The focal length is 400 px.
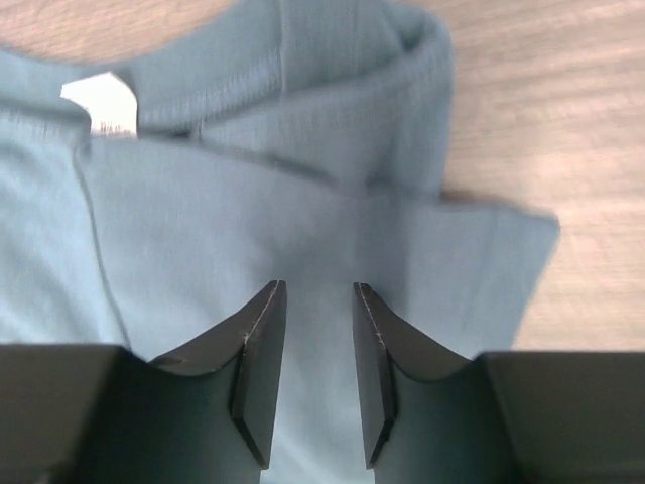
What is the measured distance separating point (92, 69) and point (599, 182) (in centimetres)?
19.4

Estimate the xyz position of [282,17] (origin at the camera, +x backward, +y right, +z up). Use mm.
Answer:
(-136, -14, 78)

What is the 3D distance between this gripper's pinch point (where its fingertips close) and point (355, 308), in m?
0.019

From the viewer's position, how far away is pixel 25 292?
201 millimetres

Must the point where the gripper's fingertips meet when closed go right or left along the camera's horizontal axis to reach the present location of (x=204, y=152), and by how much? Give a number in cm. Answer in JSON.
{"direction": "left", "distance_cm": 4.4}

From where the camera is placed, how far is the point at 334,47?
0.135 m

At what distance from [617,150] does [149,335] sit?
201 mm

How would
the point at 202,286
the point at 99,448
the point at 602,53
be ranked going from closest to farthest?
1. the point at 99,448
2. the point at 602,53
3. the point at 202,286

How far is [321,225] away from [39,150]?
0.131m

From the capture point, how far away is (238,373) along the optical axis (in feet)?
0.237

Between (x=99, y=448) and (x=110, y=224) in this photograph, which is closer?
(x=99, y=448)

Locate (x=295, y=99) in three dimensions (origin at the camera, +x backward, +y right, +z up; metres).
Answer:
(-0.140, -0.010, 0.051)

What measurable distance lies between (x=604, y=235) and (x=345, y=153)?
9.3 cm

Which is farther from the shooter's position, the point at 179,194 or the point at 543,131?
the point at 179,194

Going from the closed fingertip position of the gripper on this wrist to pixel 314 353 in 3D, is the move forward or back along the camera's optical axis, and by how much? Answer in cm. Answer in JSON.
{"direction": "forward", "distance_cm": 2.1}

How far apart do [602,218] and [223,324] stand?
0.415 ft

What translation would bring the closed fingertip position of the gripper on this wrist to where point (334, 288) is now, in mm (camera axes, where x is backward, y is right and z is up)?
(-10, 7, -1)

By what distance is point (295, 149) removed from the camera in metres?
0.146

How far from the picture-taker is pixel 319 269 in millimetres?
158

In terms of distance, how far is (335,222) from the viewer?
15.0cm

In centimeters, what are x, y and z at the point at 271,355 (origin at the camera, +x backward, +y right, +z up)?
(-10.9, -1.4, -3.1)

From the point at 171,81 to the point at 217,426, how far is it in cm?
13.7

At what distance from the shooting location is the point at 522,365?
0.034 metres

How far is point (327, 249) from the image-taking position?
6.09 inches

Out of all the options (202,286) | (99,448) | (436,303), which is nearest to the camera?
(99,448)

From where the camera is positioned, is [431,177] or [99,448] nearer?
[99,448]

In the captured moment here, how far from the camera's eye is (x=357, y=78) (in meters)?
0.135
